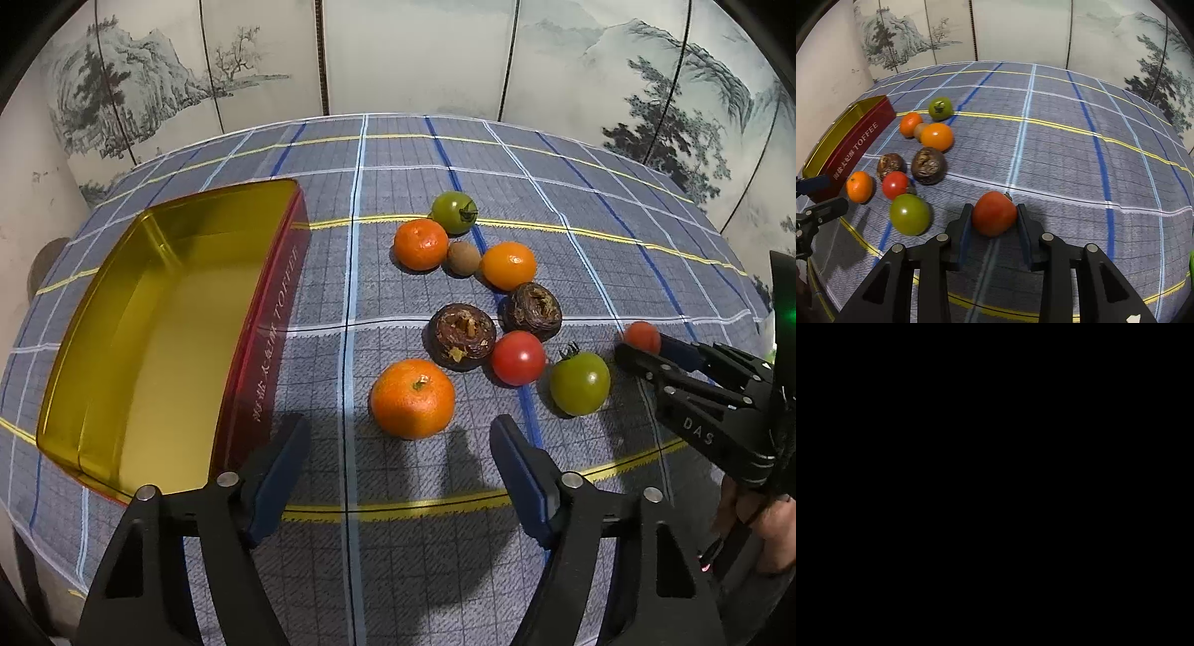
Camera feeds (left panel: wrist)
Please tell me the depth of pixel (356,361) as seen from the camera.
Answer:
about 176 mm
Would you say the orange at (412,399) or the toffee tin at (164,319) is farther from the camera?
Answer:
the toffee tin
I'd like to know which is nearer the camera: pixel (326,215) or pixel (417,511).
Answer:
pixel (417,511)
